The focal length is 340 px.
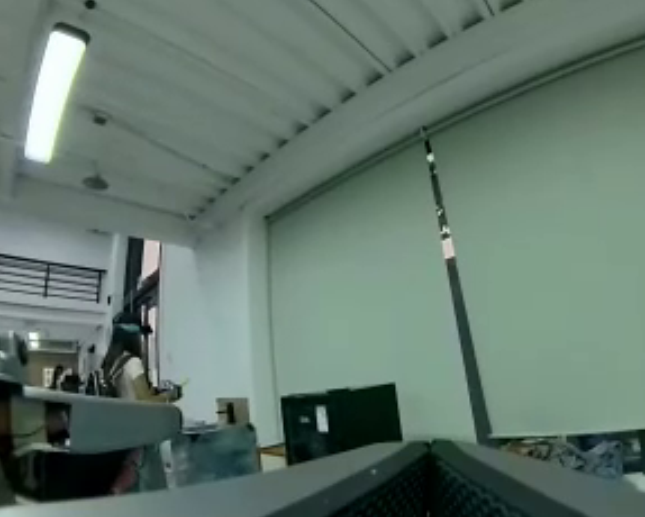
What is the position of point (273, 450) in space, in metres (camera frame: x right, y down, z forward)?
(-0.342, 1.119, 1.894)

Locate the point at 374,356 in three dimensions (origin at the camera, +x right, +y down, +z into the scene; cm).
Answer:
(30.4, 61.2, 205.1)

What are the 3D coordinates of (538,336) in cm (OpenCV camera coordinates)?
(100.3, 37.5, 134.4)

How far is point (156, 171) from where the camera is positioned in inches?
113.29

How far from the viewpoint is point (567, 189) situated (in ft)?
4.261

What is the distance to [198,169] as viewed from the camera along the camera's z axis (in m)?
2.918

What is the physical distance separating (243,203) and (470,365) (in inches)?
89.93

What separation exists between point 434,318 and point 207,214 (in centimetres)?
257.4

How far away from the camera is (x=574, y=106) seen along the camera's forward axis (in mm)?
1304

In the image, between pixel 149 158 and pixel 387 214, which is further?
pixel 149 158

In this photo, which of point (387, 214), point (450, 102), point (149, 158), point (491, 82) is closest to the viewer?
point (491, 82)

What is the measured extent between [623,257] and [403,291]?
3.989ft

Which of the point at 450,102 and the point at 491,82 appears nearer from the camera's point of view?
the point at 491,82

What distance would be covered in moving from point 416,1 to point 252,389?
9.186 ft

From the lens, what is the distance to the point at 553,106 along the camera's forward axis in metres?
1.390

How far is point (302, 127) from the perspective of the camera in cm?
248.2

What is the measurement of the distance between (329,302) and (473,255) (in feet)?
3.635

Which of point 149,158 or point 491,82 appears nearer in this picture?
point 491,82

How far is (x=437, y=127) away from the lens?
6.311 feet

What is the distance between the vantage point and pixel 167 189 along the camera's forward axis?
3.158 m

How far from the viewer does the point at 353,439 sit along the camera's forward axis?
1.239m

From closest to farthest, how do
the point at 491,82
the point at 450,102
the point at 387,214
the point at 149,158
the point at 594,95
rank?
the point at 594,95 < the point at 491,82 < the point at 450,102 < the point at 387,214 < the point at 149,158

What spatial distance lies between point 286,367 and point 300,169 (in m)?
1.515
